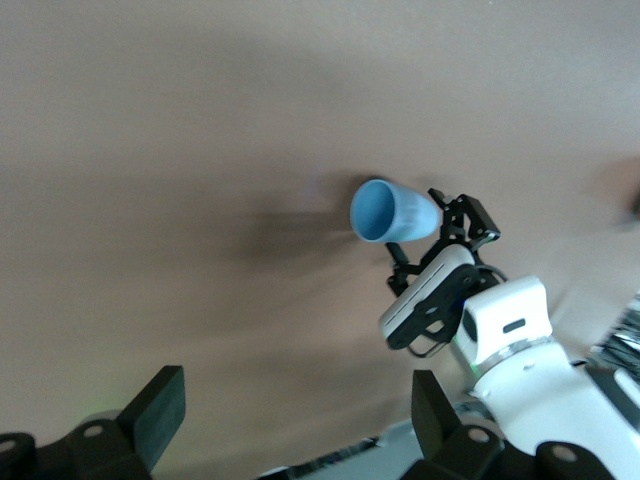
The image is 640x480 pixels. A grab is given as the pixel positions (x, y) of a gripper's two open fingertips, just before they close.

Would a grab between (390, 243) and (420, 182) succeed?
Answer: Yes

